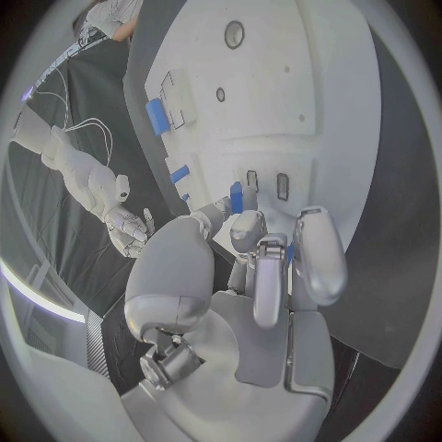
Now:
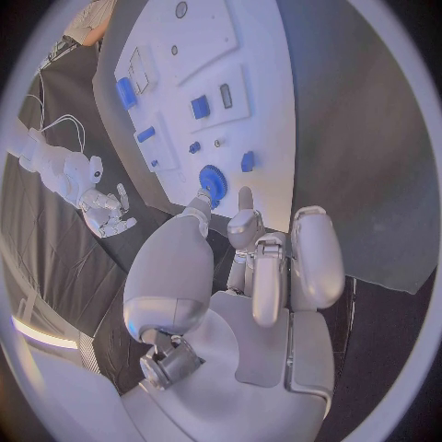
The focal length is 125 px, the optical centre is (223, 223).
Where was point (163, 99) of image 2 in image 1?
[201, 145]
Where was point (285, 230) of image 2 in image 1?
hidden
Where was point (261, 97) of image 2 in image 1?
[322, 204]
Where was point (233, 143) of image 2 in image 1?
[277, 226]
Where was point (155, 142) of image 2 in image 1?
[188, 180]
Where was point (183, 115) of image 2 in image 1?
[225, 174]
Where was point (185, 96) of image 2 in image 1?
[230, 157]
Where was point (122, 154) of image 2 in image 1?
[152, 165]
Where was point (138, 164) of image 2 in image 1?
[168, 182]
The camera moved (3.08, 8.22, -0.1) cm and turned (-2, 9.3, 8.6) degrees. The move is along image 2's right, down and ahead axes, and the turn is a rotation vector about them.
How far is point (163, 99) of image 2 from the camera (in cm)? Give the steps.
Same point in image 1: (201, 145)
Lens distortion: too large to triangulate
Estimated depth ≈ 16.9 cm
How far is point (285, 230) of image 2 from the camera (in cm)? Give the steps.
Same point in image 1: hidden, so can't triangulate
Estimated depth ≈ 21.2 cm
